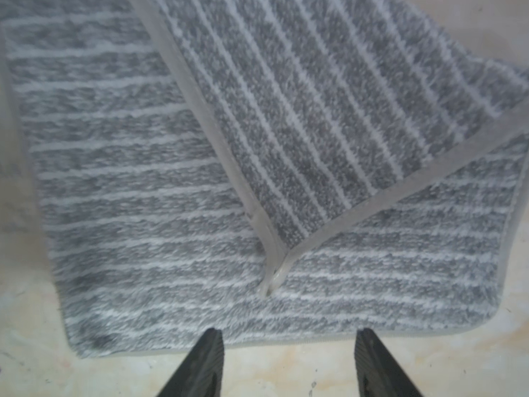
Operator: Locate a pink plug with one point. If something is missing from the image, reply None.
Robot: None
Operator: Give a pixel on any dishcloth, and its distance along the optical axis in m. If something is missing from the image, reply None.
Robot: (181, 191), 0.12m
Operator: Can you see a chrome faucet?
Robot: no
